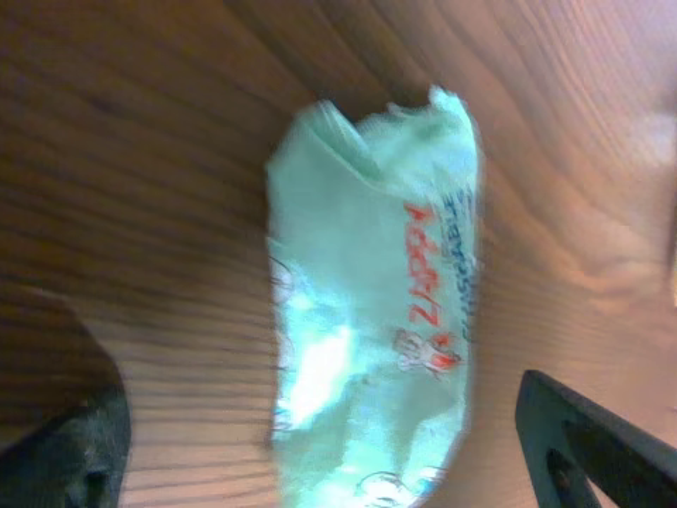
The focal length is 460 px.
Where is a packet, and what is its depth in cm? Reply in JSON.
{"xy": [374, 182], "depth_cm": 10.3}
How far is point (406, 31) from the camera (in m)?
0.129
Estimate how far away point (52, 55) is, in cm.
7.6
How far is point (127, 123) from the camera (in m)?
0.086
